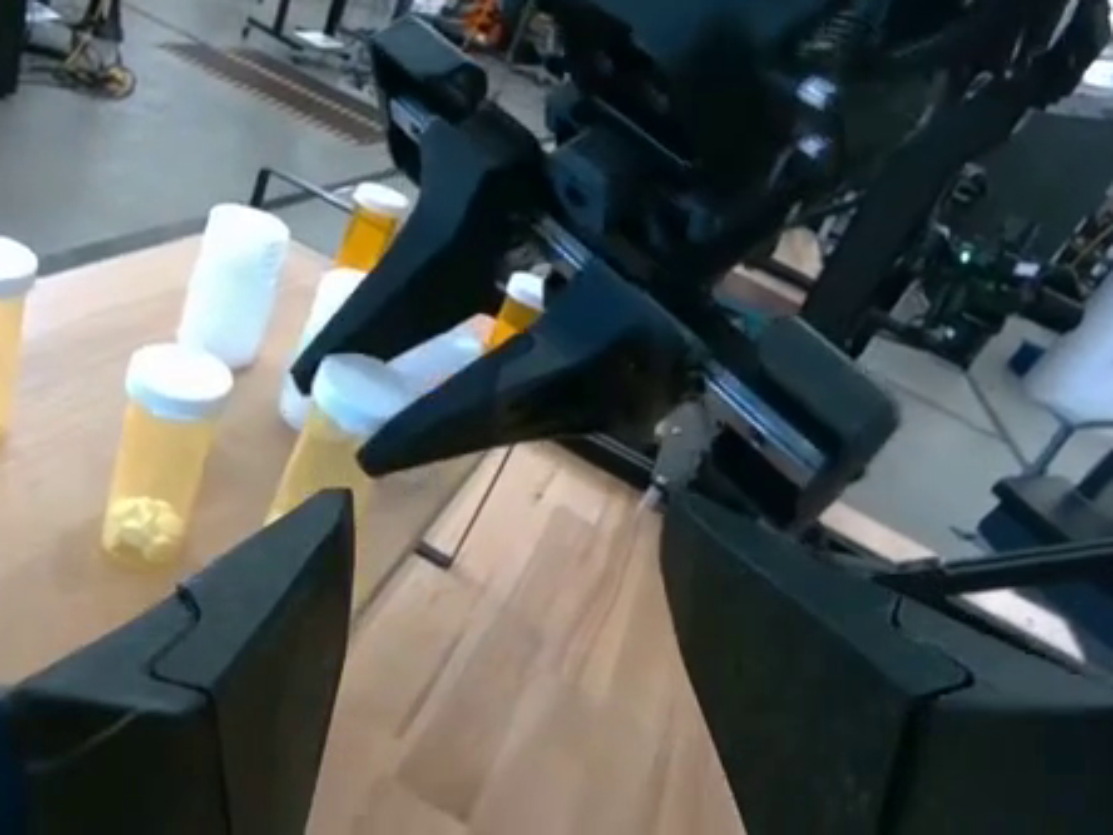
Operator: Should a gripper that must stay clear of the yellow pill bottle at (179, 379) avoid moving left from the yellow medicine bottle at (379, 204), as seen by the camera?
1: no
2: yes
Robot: 2
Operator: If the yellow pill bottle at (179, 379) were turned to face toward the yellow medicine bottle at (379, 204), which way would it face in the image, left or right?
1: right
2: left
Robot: 1
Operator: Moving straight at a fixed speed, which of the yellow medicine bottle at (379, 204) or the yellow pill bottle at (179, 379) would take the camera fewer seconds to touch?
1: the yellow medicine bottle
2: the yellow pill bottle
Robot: 2
